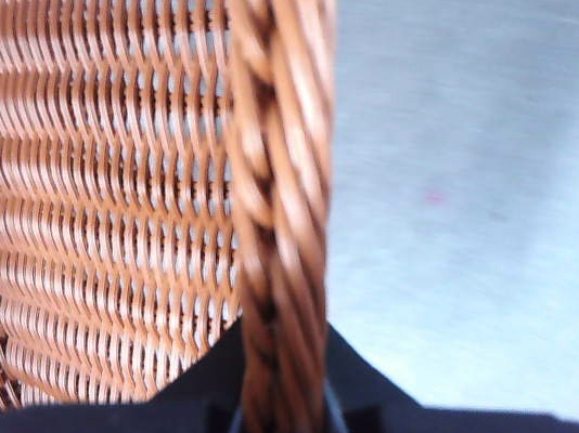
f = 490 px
### Any idea how far point 113,248 is from point 304,136, in cm? Leave out the unit.
14.4

### Guess how far point 304,136 is from the lens. (in cm) Leave out the unit.
7.4

### Report the depth value at point 43,95. (in cm) Leave out the unit.
19.7

### Find the real distance, not the image one, between point 577,238 and point 43,95. (in cm) Leave out the unit.
28.3

### From the camera, how far is point 577,238, in cm? Leave out the unit.
28.2

### Point 113,248 — depth, in cm? Leave out the unit.
19.6

